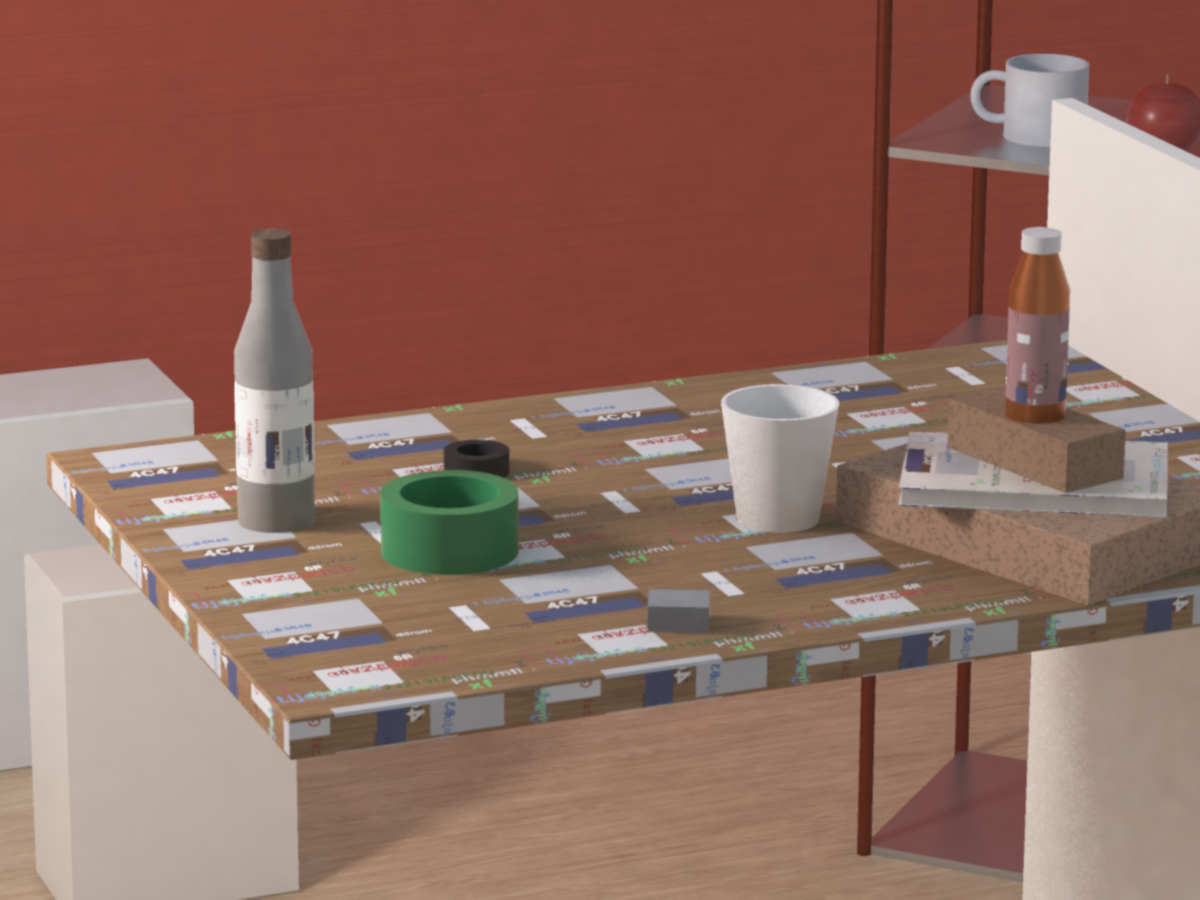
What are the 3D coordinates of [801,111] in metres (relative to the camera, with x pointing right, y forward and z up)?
(0.271, 5.934, 0.455)

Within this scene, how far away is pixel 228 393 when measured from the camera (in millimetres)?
5767

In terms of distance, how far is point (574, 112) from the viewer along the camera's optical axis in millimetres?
5819

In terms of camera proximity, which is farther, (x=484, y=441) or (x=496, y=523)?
(x=484, y=441)

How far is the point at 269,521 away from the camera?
3400mm

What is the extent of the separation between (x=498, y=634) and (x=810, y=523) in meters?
0.33

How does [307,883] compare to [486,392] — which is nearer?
[307,883]

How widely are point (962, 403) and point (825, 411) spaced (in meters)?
0.11

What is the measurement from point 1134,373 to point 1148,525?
0.51 meters

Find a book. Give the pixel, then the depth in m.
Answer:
(1010, 491), 3.311 m

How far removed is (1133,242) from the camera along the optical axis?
12.303 feet

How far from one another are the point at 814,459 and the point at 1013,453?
155mm

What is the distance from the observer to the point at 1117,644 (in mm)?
3862

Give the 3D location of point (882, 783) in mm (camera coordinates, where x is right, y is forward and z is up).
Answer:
(330, 5151, -389)

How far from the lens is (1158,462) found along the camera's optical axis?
3.38m

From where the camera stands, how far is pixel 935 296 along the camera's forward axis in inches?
239.73

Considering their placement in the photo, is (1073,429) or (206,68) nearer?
(1073,429)

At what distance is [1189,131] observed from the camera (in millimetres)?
4633
